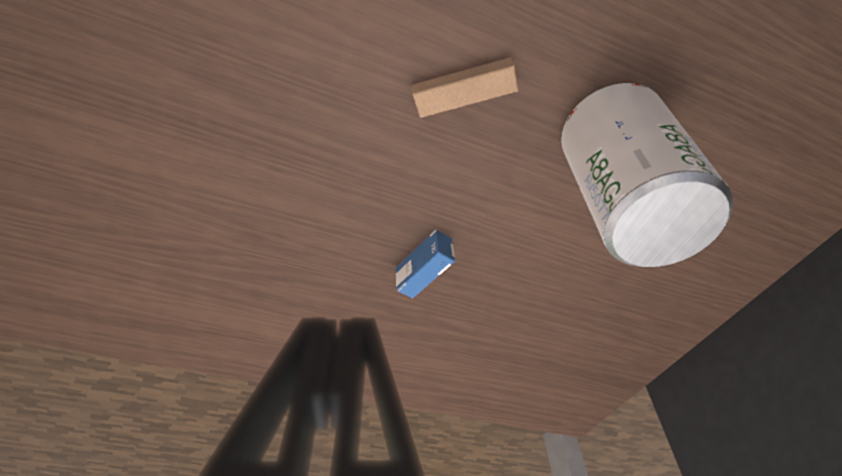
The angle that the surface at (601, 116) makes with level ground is 90 degrees.
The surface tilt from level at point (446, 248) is 90 degrees.
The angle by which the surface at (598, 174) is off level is 90 degrees.
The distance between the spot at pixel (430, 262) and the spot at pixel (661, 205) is 19 centimeters.
